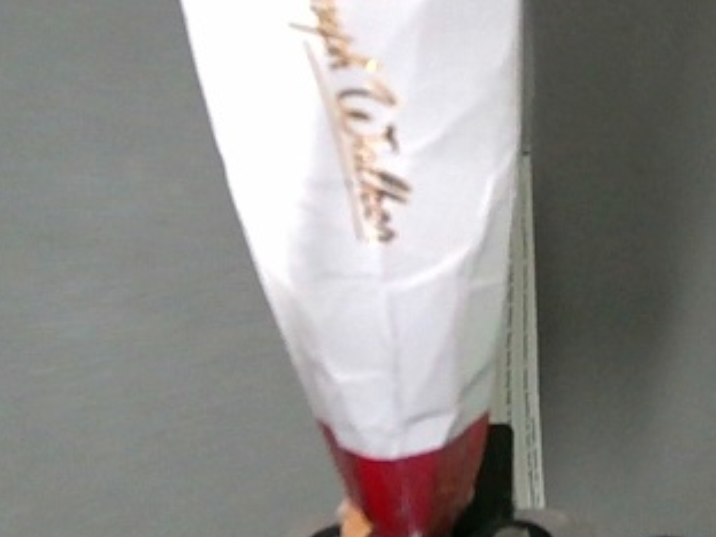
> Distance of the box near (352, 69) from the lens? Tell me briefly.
7.6 cm or so.
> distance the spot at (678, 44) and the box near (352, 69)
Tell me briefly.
Somewhere around 26.5 cm.
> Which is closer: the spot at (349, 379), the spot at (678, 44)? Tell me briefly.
Should be the spot at (349, 379).
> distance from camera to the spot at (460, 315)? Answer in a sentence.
Its depth is about 8.5 cm.
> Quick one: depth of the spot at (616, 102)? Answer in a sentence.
It's roughly 31.0 cm from the lens.
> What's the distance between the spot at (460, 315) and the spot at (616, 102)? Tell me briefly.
Close to 24.8 cm.
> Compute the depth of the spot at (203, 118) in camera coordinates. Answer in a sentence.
The camera is 31.2 cm from the spot at (203, 118).
